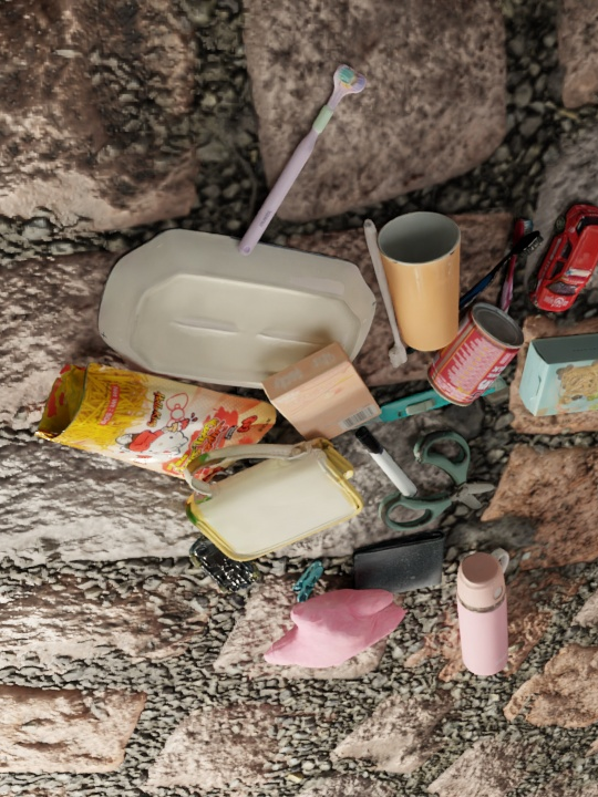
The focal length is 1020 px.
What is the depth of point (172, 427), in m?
0.956
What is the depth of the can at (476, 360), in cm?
105.8
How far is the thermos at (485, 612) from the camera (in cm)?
136.8
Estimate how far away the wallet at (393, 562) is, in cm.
128.1
